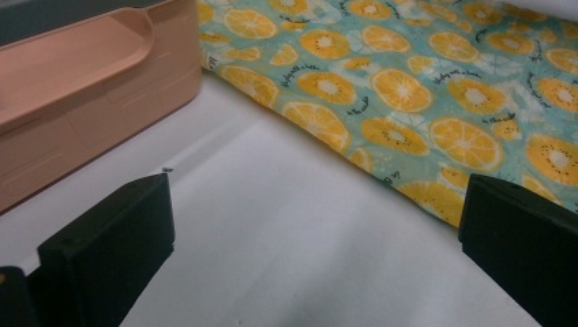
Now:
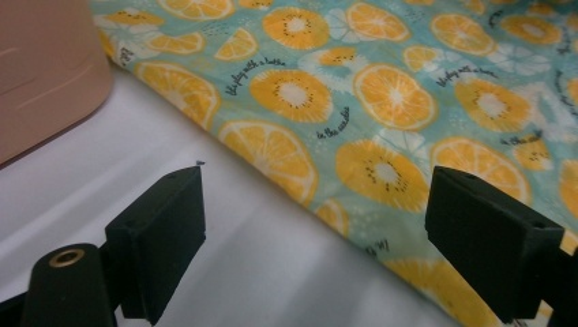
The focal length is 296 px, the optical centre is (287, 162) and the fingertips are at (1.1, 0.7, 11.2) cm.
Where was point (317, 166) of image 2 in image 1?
[349, 129]
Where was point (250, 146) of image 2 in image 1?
[304, 116]
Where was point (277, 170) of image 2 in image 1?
[323, 130]
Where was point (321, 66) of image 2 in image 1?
[345, 69]
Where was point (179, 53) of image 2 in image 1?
[246, 60]
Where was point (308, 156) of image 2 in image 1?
[343, 123]
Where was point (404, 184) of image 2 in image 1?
[409, 142]
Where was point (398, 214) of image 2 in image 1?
[406, 156]
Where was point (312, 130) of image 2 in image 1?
[343, 109]
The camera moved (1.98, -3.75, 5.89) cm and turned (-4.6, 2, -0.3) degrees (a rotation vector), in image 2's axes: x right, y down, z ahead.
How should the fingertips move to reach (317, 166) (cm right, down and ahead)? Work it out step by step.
Match in image 1: (349, 129)
Lens distortion: small
Corrected for the turn = (349, 129) rotated by (4.6, -2, 0.3) degrees = (339, 105)
Parallax in y = 105 - 166 = -61 px
Pixels from centre = 105 - 162 = -57 px
Depth = (focal length * move down - pixels from centre * move ahead) / parallax = (296 * (-3.75) - (-57) * 5.89) / (-61) = (-1110 - (-335.73)) / (-61) = -774.27 / (-61) = 12.7 cm
Right of the camera = (x - centre x) * depth / focal length = (317 - 287) * 12.7 / 296 = 1.3 cm
Down from the camera = (y - centre y) * depth / focal length = (166 - 162) * 12.7 / 296 = 0.2 cm
Offset = (right, down, depth) - fingertips = (1.3, 0.2, 12.7) - (1.1, 0.7, 11.2) = (0.2, -0.5, 1.5) cm
Between the fingers? no
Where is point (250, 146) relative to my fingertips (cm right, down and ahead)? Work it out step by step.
Match in image 1: (304, 116)
Lens distortion: small
Corrected for the turn = (304, 116) rotated by (4.6, -2, 0.3) degrees = (294, 91)
Parallax in y = 91 - 146 = -55 px
Pixels from centre = 91 - 162 = -71 px
Depth = (focal length * move down - pixels from centre * move ahead) / parallax = (296 * (-3.75) - (-71) * 5.89) / (-55) = (-1110 - (-418.19)) / (-55) = -691.81 / (-55) = 12.6 cm
Right of the camera = (x - centre x) * depth / focal length = (250 - 287) * 12.6 / 296 = -1.6 cm
Down from the camera = (y - centre y) * depth / focal length = (146 - 162) * 12.6 / 296 = -0.7 cm
Offset = (right, down, depth) - fingertips = (-1.6, -0.7, 12.6) - (1.1, 0.7, 11.2) = (-2.7, -1.4, 1.4) cm
Between the fingers? no
